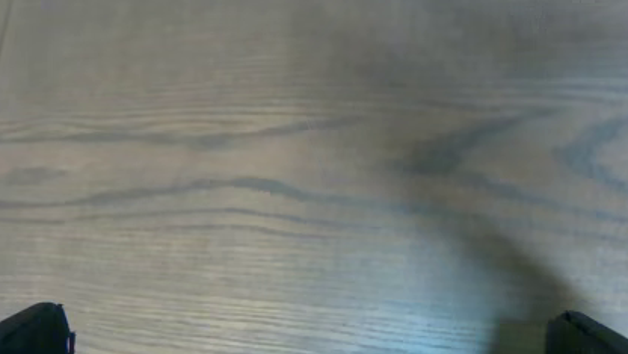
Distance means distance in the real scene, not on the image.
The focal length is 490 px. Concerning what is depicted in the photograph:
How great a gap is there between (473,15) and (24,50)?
1.577 feet

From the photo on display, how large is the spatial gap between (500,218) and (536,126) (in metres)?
0.071

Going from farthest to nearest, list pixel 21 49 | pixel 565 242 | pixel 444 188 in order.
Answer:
pixel 21 49, pixel 444 188, pixel 565 242

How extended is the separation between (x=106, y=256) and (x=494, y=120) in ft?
1.158

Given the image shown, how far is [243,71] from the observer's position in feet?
1.439

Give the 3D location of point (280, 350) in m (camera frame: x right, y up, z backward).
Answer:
(-0.026, -0.131, -0.377)

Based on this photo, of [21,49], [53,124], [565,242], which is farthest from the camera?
[21,49]

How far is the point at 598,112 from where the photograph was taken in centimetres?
33.5

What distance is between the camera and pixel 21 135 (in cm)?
51.7

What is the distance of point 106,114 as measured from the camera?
0.482m

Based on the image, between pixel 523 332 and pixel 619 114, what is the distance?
160 mm

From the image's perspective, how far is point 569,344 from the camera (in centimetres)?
8.9

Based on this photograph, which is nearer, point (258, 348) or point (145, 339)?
point (258, 348)

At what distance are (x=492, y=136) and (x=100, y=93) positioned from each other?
37.6cm

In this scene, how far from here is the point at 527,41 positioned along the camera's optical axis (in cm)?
36.0

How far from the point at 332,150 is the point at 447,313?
5.85 inches

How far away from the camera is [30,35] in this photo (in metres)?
0.545

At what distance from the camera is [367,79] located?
0.397 meters

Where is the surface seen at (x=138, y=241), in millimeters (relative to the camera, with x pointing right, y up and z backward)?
(-157, -57, -440)

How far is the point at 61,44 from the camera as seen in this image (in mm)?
526

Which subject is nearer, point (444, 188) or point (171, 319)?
point (444, 188)

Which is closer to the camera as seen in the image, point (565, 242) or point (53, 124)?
point (565, 242)

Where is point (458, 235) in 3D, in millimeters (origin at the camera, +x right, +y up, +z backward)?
(102, -41, -350)
